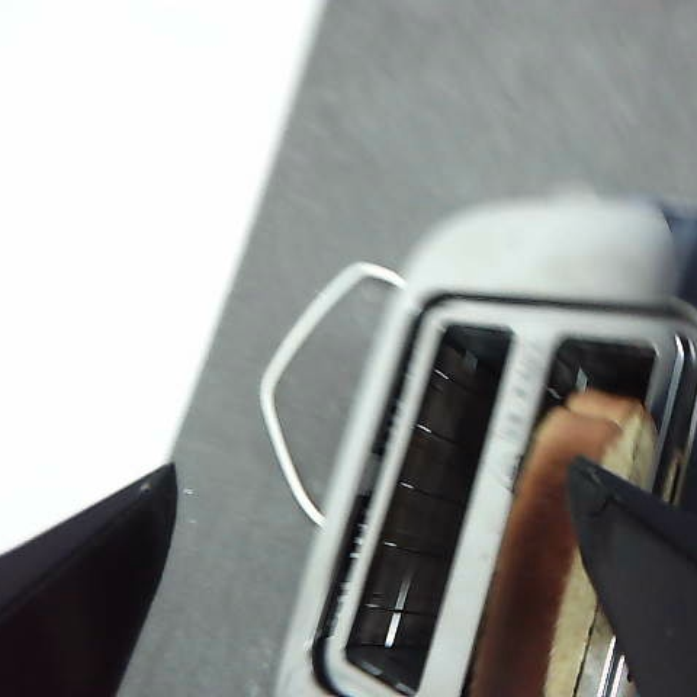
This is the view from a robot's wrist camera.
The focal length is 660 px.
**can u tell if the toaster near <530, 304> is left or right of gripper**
right

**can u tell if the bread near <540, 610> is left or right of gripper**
right

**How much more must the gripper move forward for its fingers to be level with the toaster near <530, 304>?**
about 13.1 cm

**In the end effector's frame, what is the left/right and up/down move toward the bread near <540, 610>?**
4.5 cm right, then 5.6 cm down

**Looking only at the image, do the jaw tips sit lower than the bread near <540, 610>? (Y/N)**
N

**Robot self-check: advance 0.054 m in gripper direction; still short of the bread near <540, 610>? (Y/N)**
N

